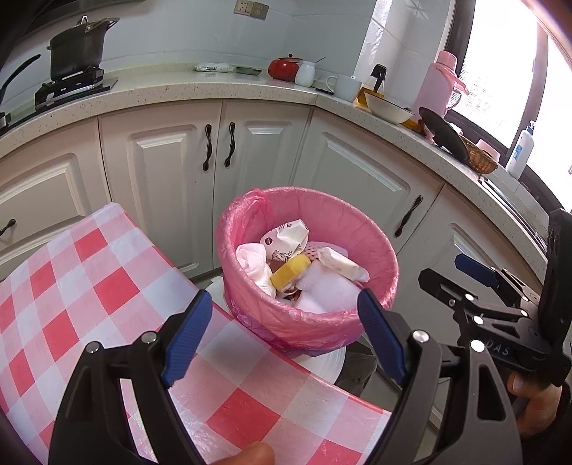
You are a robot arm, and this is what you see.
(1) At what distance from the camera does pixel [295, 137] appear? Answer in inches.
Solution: Maybe 25.9 inches.
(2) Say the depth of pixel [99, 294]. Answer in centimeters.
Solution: 20.7 centimeters from the camera.
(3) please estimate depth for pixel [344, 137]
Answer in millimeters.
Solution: Approximately 565 millimeters.
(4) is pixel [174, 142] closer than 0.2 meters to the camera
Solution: No.
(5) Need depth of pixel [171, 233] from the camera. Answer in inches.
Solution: 24.2 inches, roughly.
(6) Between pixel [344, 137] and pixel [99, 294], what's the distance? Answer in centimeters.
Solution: Looks like 65.3 centimeters.
